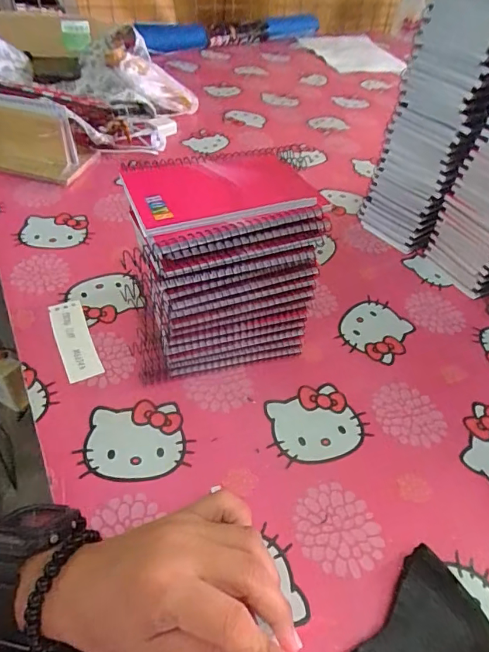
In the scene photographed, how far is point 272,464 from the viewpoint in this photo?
1.220ft

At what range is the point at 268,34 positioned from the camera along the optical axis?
1225mm

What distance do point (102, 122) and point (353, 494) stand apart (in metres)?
0.65

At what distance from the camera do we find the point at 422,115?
50.5cm

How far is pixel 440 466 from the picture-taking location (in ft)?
1.25

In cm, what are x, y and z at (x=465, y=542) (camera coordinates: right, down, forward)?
(16.5, 16.1, 33.7)

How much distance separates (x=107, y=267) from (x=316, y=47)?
101.4cm

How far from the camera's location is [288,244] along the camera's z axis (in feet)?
1.16

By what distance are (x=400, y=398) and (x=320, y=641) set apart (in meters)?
0.21

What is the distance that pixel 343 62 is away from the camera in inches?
48.20

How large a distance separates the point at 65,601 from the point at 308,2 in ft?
5.37

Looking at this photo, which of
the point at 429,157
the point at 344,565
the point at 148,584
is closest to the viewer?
the point at 148,584

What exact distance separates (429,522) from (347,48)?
49.14 inches

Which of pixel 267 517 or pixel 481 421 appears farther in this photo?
pixel 481 421

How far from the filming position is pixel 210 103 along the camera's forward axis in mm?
931

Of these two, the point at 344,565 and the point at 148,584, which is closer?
the point at 148,584

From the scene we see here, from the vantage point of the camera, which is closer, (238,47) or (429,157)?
(429,157)

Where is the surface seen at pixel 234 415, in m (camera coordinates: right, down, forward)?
(-0.009, 0.079, 0.402)

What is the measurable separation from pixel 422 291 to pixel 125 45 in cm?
69.2

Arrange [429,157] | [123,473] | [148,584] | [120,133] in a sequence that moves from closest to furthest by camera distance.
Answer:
[148,584], [123,473], [429,157], [120,133]

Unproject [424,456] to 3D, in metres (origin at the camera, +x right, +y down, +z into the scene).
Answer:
(0.153, 0.111, 0.386)

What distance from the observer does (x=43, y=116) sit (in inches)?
24.60

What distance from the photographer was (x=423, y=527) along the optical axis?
343mm
